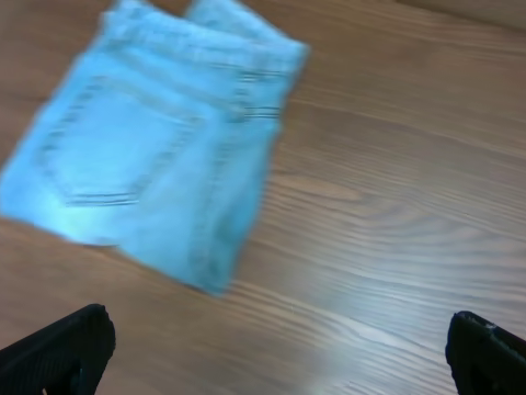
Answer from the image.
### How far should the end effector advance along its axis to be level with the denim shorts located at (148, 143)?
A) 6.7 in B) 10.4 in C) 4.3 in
B

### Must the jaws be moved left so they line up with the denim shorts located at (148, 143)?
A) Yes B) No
A

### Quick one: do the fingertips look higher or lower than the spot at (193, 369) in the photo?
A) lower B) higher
B

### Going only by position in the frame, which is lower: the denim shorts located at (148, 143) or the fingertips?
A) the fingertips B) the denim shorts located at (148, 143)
A

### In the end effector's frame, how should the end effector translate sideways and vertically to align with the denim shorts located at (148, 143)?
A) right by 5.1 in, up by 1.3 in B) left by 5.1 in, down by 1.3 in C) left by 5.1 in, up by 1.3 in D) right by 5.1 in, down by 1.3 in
B

